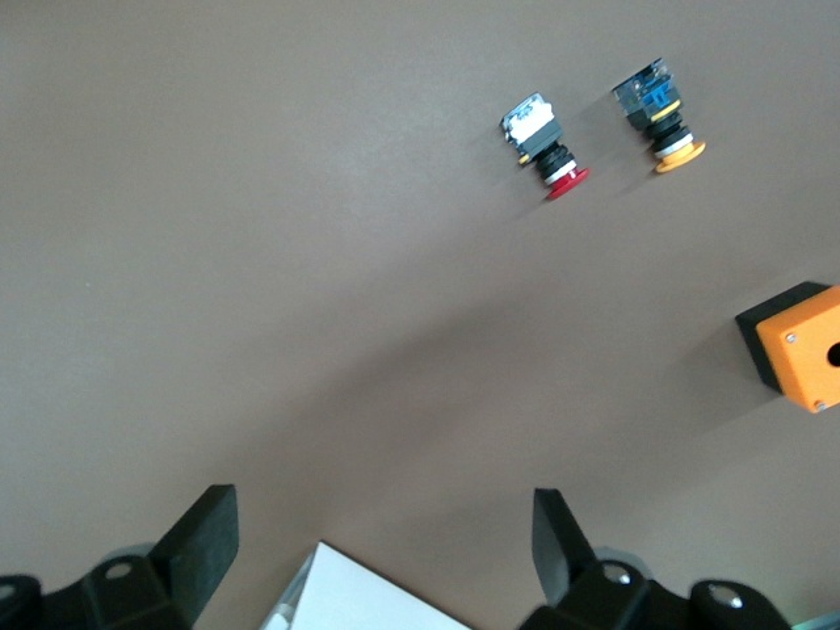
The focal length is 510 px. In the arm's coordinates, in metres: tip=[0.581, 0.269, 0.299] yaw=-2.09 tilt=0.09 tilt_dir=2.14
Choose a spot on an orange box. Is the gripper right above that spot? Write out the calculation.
Orange box: pixel (803, 343)
Spot straight below the gripper: (421, 317)
Offset right in the image: about 0.306 m
Offset up in the image: about -0.011 m
Image right, in the arm's axes = (cos(yaw), sin(yaw)) = (cos(-2.09), sin(-2.09)) = (-0.496, -0.868)
Image up, in the arm's axes = (-sin(yaw), cos(yaw)) = (0.868, -0.496)
Move = offset right * image right + offset up * image up = 0.306 * (-0.496, -0.868) + (-0.011) * (0.868, -0.496) = (-0.161, -0.260) m
New position = tip + move = (0.581, 0.269) + (-0.161, -0.260) = (0.420, 0.009) m
Length of the move = sqrt((-0.161)^2 + (-0.260)^2) = 0.306 m
Lined up (within 0.02 m)? 0.306 >= 0.02, so no
